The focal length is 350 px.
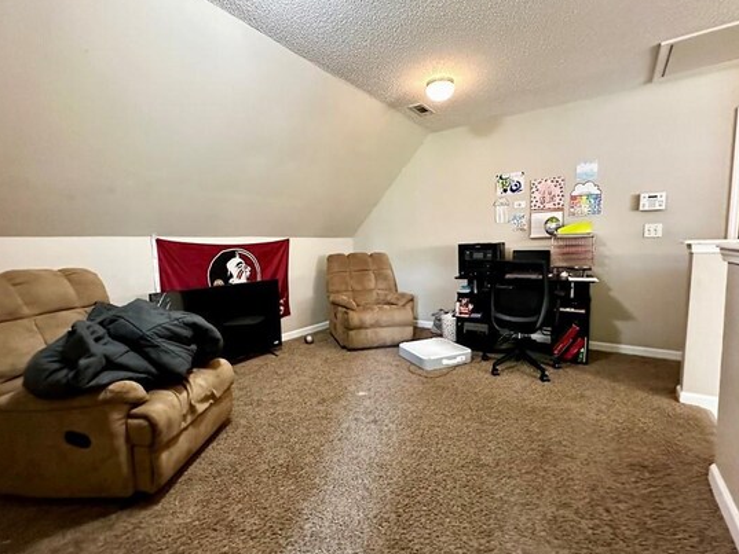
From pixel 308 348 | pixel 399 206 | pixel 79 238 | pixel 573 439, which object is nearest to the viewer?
pixel 573 439

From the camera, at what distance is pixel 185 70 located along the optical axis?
209 centimetres

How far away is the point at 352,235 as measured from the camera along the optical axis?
4.98 meters

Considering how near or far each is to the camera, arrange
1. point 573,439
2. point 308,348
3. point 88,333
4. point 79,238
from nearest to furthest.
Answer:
point 88,333, point 573,439, point 79,238, point 308,348

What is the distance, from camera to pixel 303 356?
135 inches

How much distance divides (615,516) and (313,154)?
10.7 feet

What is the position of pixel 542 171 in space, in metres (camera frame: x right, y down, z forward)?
(1.78, -1.09, 3.59)

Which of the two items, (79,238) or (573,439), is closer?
(573,439)

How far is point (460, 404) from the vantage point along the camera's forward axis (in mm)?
2329

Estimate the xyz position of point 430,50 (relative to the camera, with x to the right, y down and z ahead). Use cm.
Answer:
(42, -158, 242)

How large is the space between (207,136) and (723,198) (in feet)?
13.6

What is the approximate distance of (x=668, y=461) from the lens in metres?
1.70

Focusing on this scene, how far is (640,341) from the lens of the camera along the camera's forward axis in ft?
10.8

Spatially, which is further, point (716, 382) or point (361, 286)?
point (361, 286)

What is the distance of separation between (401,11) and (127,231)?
8.17 ft

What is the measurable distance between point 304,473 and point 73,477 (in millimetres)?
959

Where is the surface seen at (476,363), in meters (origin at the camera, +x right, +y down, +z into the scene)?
(0.97, 0.78, 3.14)

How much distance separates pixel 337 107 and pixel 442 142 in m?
1.62

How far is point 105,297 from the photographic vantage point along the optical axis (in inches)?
84.7

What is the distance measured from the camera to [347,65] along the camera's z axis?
2608 millimetres

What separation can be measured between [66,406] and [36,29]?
1.71m

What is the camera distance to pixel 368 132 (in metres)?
3.54
